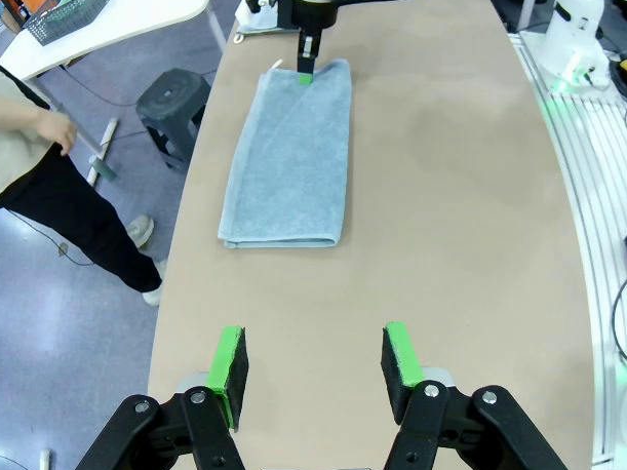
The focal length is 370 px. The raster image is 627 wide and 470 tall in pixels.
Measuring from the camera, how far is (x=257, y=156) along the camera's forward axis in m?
0.559

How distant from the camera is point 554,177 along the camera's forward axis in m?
0.479

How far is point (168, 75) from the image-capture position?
1.409 meters

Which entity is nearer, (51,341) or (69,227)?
(69,227)

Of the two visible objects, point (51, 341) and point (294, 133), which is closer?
point (294, 133)

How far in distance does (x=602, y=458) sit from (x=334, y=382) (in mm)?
507

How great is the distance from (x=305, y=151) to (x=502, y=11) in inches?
88.39

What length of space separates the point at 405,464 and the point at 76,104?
290.1cm

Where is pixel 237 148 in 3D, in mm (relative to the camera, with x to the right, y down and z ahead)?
(-120, -137, 571)

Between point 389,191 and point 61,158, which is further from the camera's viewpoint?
point 61,158

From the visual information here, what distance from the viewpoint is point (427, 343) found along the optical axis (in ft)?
1.379

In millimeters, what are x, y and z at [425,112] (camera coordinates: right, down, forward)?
(179, -197, 558)

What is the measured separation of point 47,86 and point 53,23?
82.38 inches

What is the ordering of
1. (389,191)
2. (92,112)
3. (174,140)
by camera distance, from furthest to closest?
(92,112) > (174,140) > (389,191)

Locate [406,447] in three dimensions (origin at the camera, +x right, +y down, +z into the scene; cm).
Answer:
(2.2, 5.1, 7.7)

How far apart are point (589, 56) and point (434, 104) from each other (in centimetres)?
50.1

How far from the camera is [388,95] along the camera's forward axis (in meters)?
0.583

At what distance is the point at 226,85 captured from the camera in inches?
25.90

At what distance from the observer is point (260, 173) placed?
54.5 centimetres

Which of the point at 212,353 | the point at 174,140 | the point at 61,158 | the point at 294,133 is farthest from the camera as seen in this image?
the point at 174,140

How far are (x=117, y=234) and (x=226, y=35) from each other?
1633 mm

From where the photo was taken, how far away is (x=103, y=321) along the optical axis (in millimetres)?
1480

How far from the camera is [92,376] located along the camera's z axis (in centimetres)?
138.2
